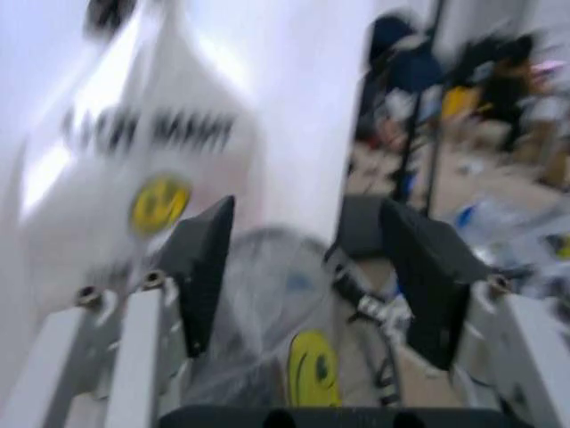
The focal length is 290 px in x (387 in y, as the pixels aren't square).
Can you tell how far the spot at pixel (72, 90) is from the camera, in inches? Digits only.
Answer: 13.1
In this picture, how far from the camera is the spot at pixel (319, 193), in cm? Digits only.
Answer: 74.2
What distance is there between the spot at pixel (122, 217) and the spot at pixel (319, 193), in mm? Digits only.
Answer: 477
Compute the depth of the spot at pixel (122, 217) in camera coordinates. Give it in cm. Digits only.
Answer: 37.3
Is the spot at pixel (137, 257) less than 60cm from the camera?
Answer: yes
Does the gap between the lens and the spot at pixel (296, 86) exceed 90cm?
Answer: no
